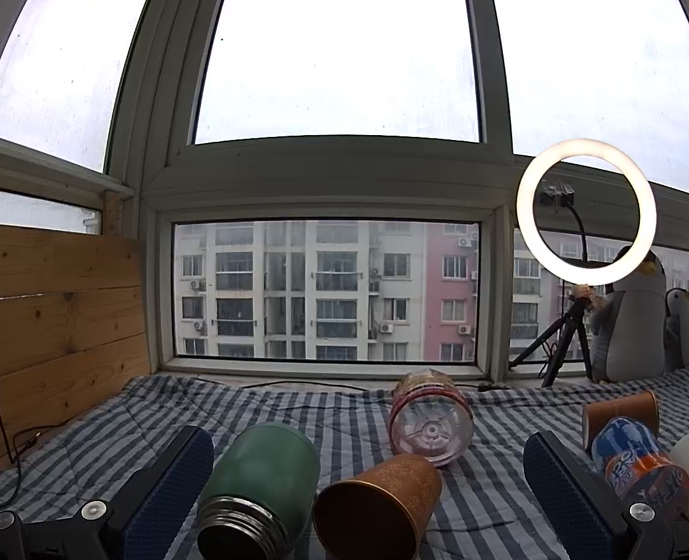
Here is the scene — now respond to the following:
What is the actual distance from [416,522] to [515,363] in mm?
589

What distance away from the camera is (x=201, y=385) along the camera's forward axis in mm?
554

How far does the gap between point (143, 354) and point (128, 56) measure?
0.66 metres

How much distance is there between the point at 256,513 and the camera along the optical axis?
0.606ft

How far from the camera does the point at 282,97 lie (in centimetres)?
71.0

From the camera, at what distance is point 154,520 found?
0.07 meters

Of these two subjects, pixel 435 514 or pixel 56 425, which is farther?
pixel 56 425

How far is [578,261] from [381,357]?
0.42 meters

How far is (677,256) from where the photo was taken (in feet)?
2.28

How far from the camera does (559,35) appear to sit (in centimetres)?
69.9

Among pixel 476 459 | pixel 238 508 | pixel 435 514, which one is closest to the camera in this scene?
pixel 238 508

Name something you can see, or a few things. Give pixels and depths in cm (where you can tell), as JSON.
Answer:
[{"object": "green thermos", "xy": [260, 489], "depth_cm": 20.0}, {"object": "copper cup", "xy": [377, 504]}, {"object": "clear plastic jar", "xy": [432, 421]}]

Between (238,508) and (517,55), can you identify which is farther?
(517,55)

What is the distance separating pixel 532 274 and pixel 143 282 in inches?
30.99

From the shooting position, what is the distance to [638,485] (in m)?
0.18

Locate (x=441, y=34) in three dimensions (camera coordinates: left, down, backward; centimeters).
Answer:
(-20.0, -55.0, -69.1)

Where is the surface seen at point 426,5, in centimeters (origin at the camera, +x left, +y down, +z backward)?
(-17.3, -64.3, -69.1)

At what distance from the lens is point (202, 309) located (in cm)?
75.5
